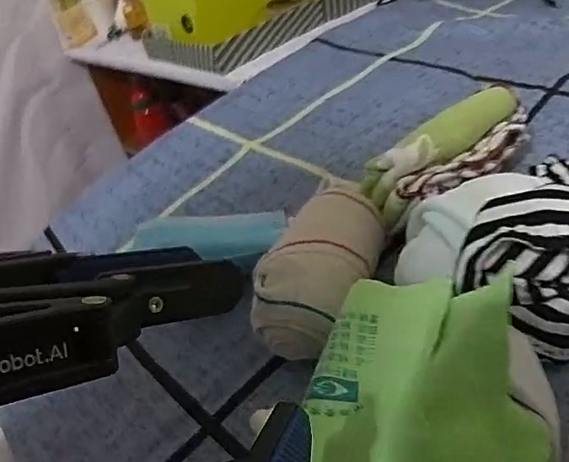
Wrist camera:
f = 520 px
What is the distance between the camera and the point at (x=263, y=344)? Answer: around 24.5 cm
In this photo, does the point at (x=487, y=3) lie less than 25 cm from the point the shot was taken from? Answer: no
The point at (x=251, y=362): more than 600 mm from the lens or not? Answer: no
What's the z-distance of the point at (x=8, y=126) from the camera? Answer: around 101.1 cm
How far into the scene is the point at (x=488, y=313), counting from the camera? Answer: around 12.1 cm
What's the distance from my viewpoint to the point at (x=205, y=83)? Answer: around 57.8 cm
